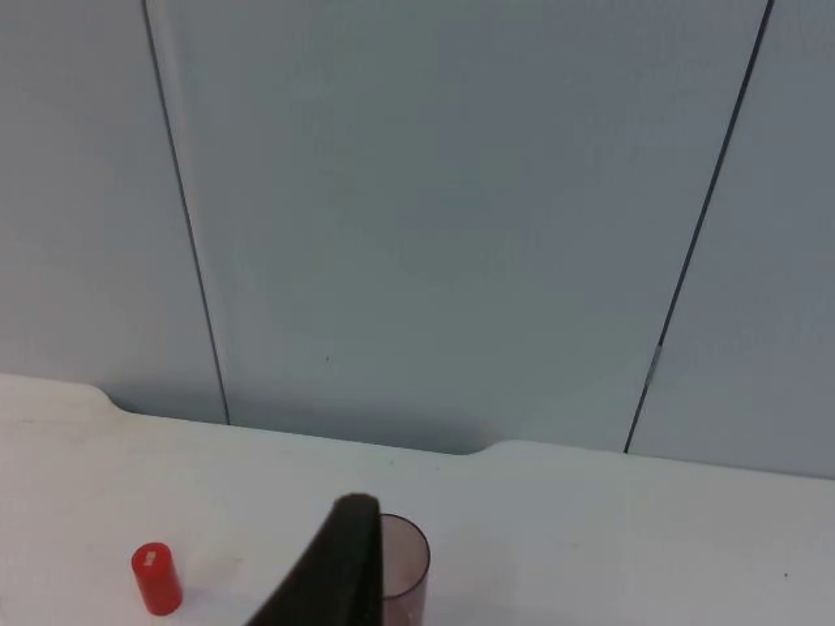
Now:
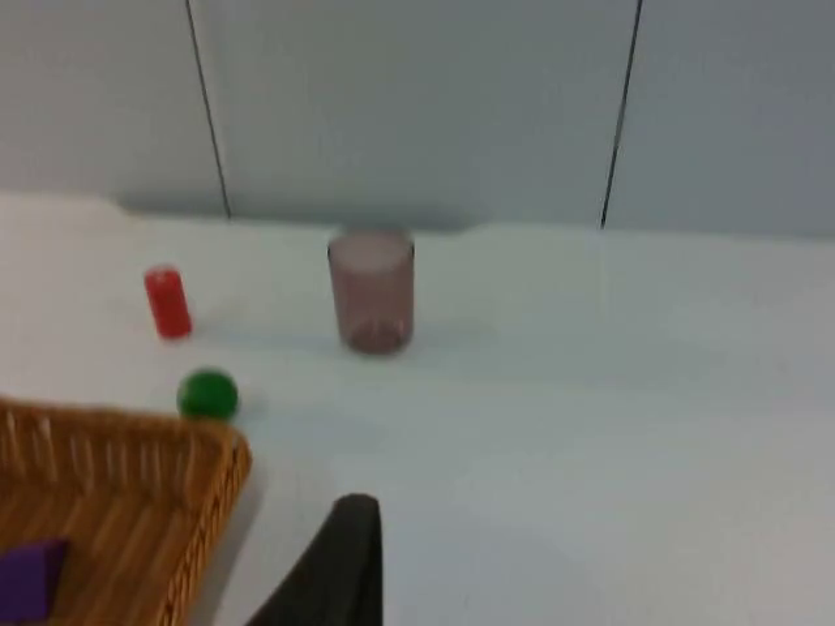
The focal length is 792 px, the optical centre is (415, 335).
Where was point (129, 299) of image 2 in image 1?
[116, 545]
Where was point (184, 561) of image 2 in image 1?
out of view
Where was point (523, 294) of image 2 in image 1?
[542, 552]
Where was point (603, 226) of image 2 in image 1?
[628, 448]
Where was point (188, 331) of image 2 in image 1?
[178, 606]
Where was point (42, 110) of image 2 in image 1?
[27, 306]
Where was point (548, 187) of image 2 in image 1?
[570, 413]
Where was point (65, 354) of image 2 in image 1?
out of view
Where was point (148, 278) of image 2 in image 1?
[136, 558]
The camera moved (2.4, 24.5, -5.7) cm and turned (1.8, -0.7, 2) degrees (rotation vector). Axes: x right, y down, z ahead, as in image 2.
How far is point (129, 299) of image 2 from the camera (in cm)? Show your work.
In image 1: (116, 545)
Lens distortion: small
Corrected for the turn = (116, 545) rotated by (-1.8, 0.7, -2) degrees = (132, 581)
Disparity in y = 581 - 299 = 282 px
Pixels from centre = 581 - 335 = 246 px
Depth = (focal length × move down - pixels from centre × move ahead) / disparity = (792 × 24.5 - 246 × (-5.7)) / 282 = (19404 - (-1402.2)) / 282 = 20806.2 / 282 = 73.8 cm
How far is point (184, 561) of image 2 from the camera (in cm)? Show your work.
In image 1: out of view, so can't triangulate
Depth ≈ 44.4 cm
